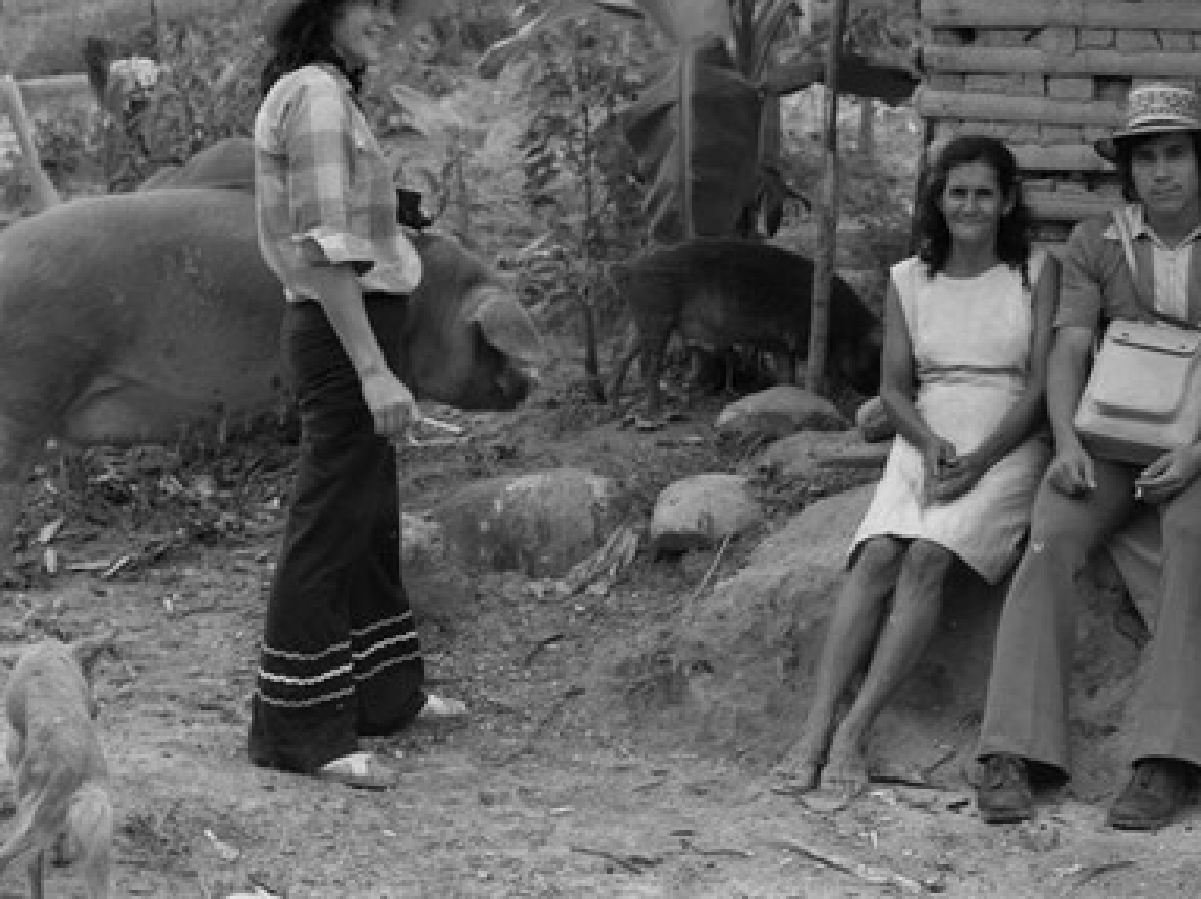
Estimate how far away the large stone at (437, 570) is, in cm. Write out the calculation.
Opposite edges: (413, 512), (452, 628)
True size ≈ 37.7 cm
Size in pixels = √((452 − 413)² + (628 − 512)²) = 122 px
Focal length ≈ 2410 px
Depth = focal length × true size ÷ size in pixels = 2410 × 37.7 ÷ 122 = 744.7 cm
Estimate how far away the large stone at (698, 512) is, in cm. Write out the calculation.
Opposite edges: (648, 523), (761, 504)
True size ≈ 35.8 cm
Size in pixels = √((761 − 648)² + (523 − 504)²) = 115 px
Depth = focal length × true size ÷ size in pixels = 2410 × 35.8 ÷ 115 = 750.2 cm
